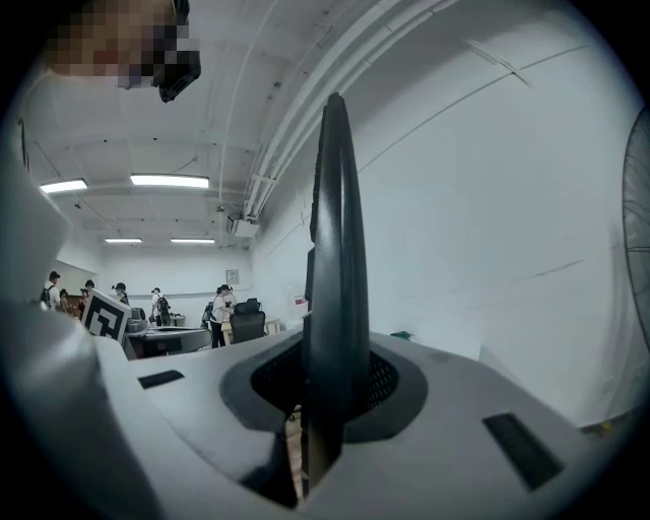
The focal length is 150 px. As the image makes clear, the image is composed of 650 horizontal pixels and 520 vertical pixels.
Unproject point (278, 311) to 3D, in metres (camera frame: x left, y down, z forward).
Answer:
(1.057, 1.219, 3.271)

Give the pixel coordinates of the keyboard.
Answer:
(335,265)

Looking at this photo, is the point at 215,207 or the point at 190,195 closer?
the point at 190,195

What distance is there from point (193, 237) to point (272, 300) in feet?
12.683

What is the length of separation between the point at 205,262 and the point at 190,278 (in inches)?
35.59

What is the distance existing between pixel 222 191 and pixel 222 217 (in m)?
1.119

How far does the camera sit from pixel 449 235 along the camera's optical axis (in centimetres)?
69.2

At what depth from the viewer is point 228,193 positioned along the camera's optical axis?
10.339ft

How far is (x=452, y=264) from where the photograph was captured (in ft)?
2.245

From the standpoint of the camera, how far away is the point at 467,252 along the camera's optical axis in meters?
0.616

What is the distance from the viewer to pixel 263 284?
4.245m

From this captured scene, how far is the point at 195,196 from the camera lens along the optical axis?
2.915 meters

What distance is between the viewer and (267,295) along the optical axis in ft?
12.910

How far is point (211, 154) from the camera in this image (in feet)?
6.967

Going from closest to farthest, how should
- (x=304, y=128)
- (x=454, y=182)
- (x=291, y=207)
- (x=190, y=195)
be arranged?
(x=454, y=182) < (x=304, y=128) < (x=291, y=207) < (x=190, y=195)

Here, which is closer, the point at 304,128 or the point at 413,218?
the point at 413,218

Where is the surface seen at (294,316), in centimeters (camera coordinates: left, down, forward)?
(40.8, 76.1, 187.8)

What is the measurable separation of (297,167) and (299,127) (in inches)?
40.54
